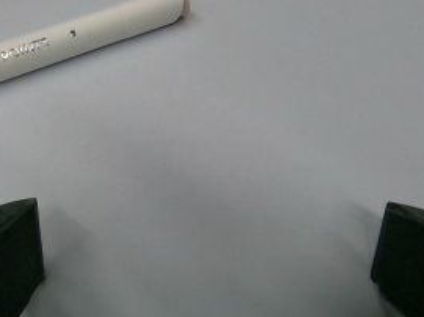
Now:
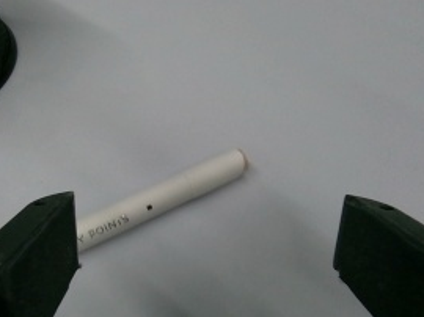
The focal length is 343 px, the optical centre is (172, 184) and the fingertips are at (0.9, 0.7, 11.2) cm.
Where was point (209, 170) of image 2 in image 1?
[144, 3]
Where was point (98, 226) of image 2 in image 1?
[13, 47]
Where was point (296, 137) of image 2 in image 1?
out of view
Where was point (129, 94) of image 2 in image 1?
out of view
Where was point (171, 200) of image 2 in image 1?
[101, 31]
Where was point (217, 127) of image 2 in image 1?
out of view
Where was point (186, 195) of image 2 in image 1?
[118, 31]
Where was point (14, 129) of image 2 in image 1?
out of view
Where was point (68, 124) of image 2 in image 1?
out of view
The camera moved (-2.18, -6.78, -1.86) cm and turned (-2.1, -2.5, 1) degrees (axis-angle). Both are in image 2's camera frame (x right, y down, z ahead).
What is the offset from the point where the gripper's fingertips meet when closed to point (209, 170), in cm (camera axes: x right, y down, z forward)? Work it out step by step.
In image 1: (144, 3)
Lens distortion: small
Corrected for the turn = (144, 3) rotated by (2.1, 2.5, -1) degrees = (155, -12)
Parallax in y = -12 − 170 = -182 px
Pixels from centre = -12 − 184 = -196 px
Depth = (focal length × move down − pixels from centre × move ahead) / parallax = (343 × (-6.78) − (-196) × (-1.86)) / (-182) = (-2325.54 − 364.56) / (-182) = -2690.1 / (-182) = 14.8 cm
Right of the camera = (x − centre x) × depth / focal length = (209 − 172) × 14.8 / 343 = 1.6 cm
Down from the camera = (y − centre y) × depth / focal length = (170 − 184) × 14.8 / 343 = -0.6 cm
Offset = (right, down, depth) − fingertips = (1.6, -0.6, 14.8) − (0.9, 0.7, 11.2) = (0.7, -1.3, 3.6) cm
Between the fingers? no
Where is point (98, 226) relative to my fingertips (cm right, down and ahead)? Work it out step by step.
In image 1: (13, 47)
Lens distortion: small
Corrected for the turn = (13, 47) rotated by (2.1, 2.5, -1) degrees = (26, 38)
Parallax in y = 38 − 226 = -188 px
Pixels from centre = 38 − 184 = -146 px
Depth = (focal length × move down − pixels from centre × move ahead) / parallax = (343 × (-6.78) − (-146) × (-1.86)) / (-188) = (-2325.54 − 271.56) / (-188) = -2597.1 / (-188) = 13.8 cm
Right of the camera = (x − centre x) × depth / focal length = (98 − 172) × 13.8 / 343 = -3.0 cm
Down from the camera = (y − centre y) × depth / focal length = (226 − 184) × 13.8 / 343 = 1.7 cm
Offset = (right, down, depth) − fingertips = (-3.0, 1.7, 13.8) − (0.9, 0.7, 11.2) = (-3.9, 1.0, 2.6) cm
Between the fingers? no
